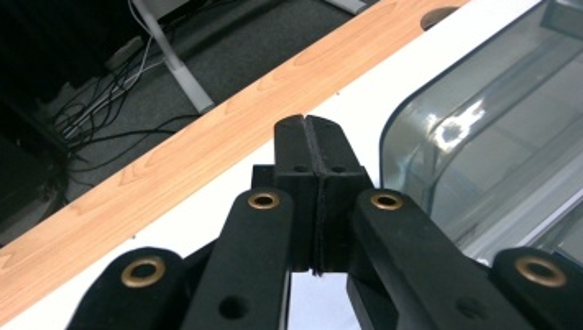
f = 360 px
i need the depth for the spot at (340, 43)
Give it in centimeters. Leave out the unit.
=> 37.9
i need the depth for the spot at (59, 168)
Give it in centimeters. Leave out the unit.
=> 127.4
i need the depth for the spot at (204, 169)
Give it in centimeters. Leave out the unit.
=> 31.6
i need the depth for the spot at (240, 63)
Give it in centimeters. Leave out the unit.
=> 151.4
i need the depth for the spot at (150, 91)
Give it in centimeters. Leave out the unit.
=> 156.0
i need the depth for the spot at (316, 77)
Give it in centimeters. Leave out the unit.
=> 35.6
